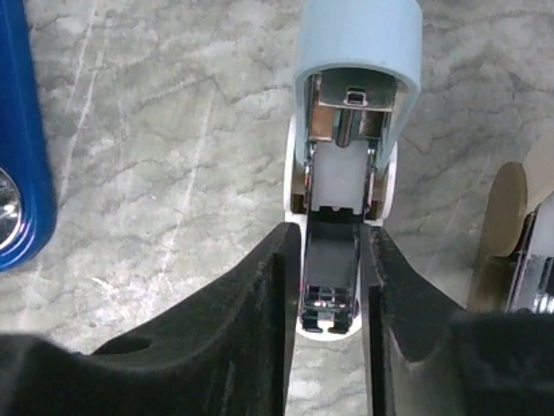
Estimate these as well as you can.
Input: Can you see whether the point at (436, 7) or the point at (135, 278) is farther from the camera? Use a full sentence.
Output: When the point at (436, 7) and the point at (135, 278) are compared by camera distance, the farther is the point at (135, 278).
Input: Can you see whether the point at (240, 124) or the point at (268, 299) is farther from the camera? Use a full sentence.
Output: When the point at (240, 124) and the point at (268, 299) are compared by camera distance, the farther is the point at (240, 124).
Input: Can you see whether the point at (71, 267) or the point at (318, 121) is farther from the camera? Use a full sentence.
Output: When the point at (71, 267) and the point at (318, 121) are compared by camera distance, the farther is the point at (71, 267).
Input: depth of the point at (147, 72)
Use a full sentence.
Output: The image puts the point at (147, 72) at a depth of 0.166 meters.
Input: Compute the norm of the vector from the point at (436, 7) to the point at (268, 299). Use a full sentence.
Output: The actual distance between the point at (436, 7) and the point at (268, 299) is close to 0.096 meters.
